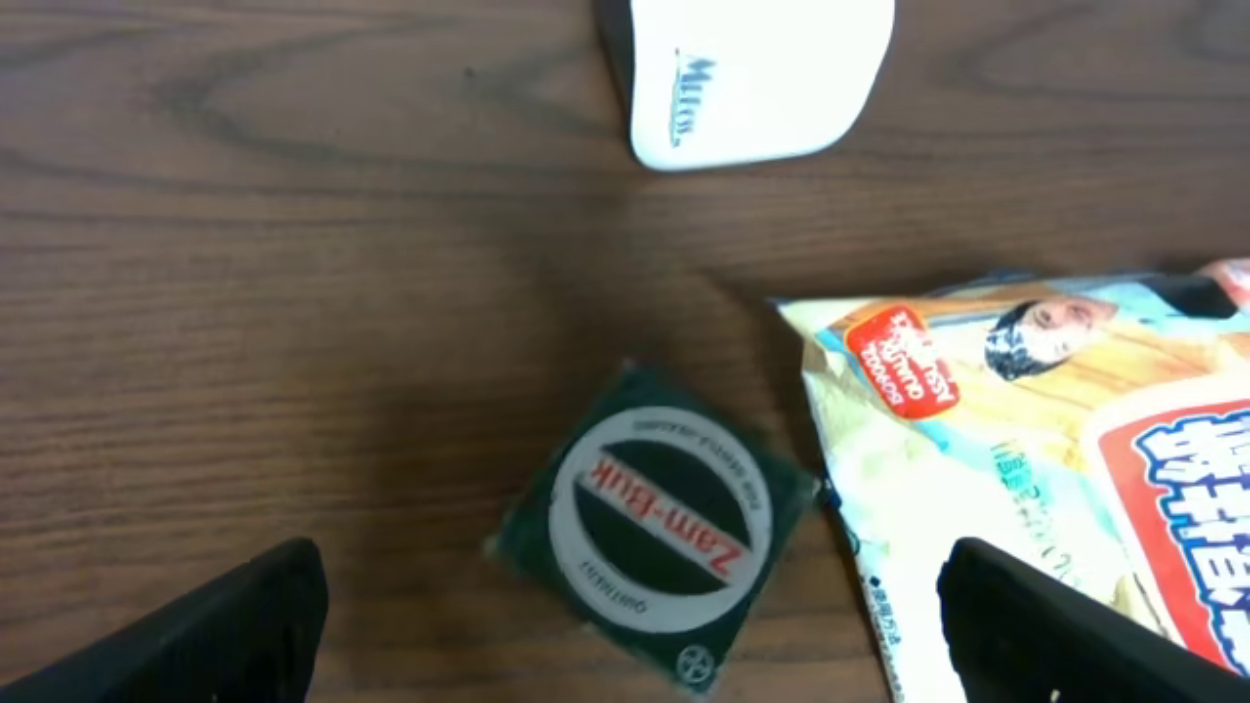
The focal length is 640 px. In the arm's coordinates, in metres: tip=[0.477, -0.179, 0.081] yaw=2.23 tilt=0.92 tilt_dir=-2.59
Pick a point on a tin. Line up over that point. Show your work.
Tin: at (657, 528)
Spot straight below the gripper: (590, 607)
Offset right in the image ≈ 0.015 m
Offset up in the image ≈ 0.018 m
Image right, in the arm's axes = (cos(yaw), sin(yaw)) = (cos(2.23), sin(2.23)) = (-0.612, 0.790)
Image up, in the arm's axes = (-sin(yaw), cos(yaw)) = (-0.790, -0.612)
Move = offset right × image right + offset up × image up = 0.015 × (-0.612, 0.790) + 0.018 × (-0.790, -0.612) = (-0.023, 0.001) m
New position = tip + move = (0.477, -0.179) + (-0.023, 0.001) = (0.454, -0.178) m
Length of the move = √((-0.023)² + 0.001²) = 0.023 m
Already lined up (within 0.02 m)? 0.023 ≥ 0.02, so no
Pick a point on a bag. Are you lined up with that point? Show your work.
Bag: at (1055, 450)
Spot straight below the gripper: (590, 607)
Offset right in the image ≈ 0.108 m
Offset up in the image ≈ 0.034 m
Image right, in the arm's axes = (cos(yaw), sin(yaw)) = (cos(2.23), sin(2.23)) = (-0.612, 0.790)
Image up, in the arm's axes = (-sin(yaw), cos(yaw)) = (-0.790, -0.612)
Move = offset right × image right + offset up × image up = 0.108 × (-0.612, 0.790) + 0.034 × (-0.790, -0.612) = (-0.093, 0.065) m
New position = tip + move = (0.477, -0.179) + (-0.093, 0.065) = (0.384, -0.114) m
Length of the move = √((-0.093)² + 0.065²) = 0.113 m
Lined up (within 0.02 m)? 0.113 ≥ 0.02, so no
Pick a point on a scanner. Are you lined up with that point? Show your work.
Scanner: at (752, 79)
Spot straight below the gripper: (590, 607)
Offset right in the image ≈ 0.046 m
Offset up in the image ≈ 0.157 m
Image right, in the arm's axes = (cos(yaw), sin(yaw)) = (cos(2.23), sin(2.23)) = (-0.612, 0.790)
Image up, in the arm's axes = (-sin(yaw), cos(yaw)) = (-0.790, -0.612)
Move = offset right × image right + offset up × image up = 0.046 × (-0.612, 0.790) + 0.157 × (-0.790, -0.612) = (-0.152, -0.060) m
New position = tip + move = (0.477, -0.179) + (-0.152, -0.060) = (0.325, -0.239) m
Length of the move = √((-0.152)² + (-0.060)²) = 0.163 m
Lined up (within 0.02 m)? 0.163 ≥ 0.02, so no
